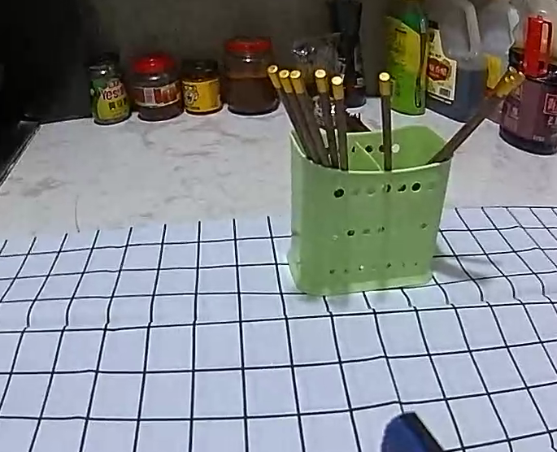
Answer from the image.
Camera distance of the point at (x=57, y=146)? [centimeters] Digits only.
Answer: 79.7
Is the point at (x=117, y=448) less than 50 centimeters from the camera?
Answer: yes
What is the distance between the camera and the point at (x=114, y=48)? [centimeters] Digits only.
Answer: 84.8
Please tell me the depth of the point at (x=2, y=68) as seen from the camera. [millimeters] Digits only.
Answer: 718
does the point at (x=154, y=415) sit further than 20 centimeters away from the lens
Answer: yes
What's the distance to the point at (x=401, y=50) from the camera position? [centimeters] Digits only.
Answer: 83.9
